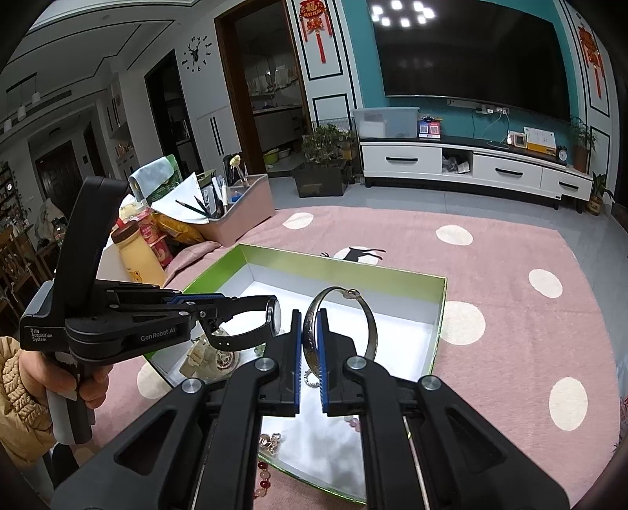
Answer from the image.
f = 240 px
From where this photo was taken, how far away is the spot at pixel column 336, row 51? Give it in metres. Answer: 1.452 metres
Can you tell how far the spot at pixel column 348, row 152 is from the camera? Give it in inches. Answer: 71.6 inches
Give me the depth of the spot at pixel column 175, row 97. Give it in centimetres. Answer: 299.8 centimetres
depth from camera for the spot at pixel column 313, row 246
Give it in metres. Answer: 0.437 metres
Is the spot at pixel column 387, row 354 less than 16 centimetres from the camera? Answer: no
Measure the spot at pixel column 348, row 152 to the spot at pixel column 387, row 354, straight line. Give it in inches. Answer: 73.1 inches
